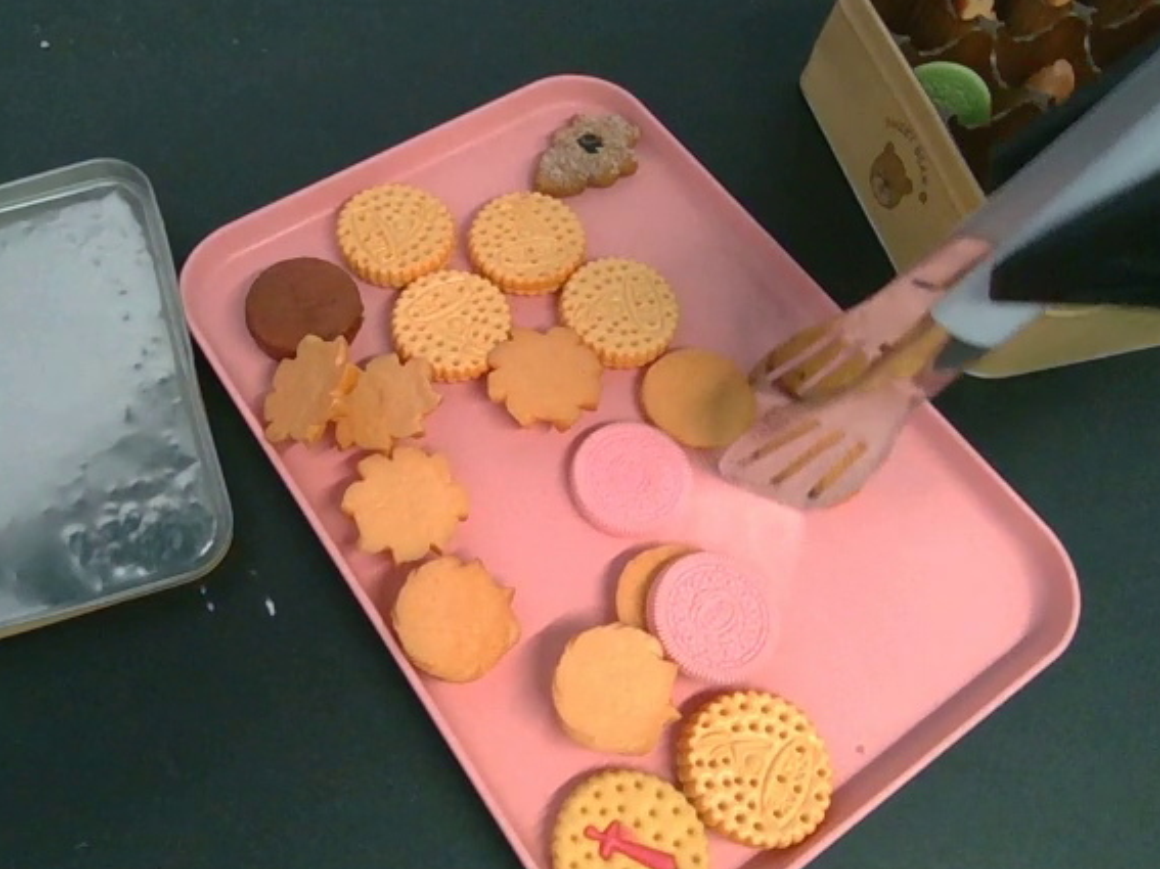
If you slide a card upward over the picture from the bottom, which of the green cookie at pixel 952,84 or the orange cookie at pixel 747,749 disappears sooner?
the orange cookie
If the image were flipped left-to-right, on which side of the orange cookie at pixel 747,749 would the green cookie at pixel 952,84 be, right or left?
left
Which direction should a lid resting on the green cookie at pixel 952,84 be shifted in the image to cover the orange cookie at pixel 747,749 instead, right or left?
left
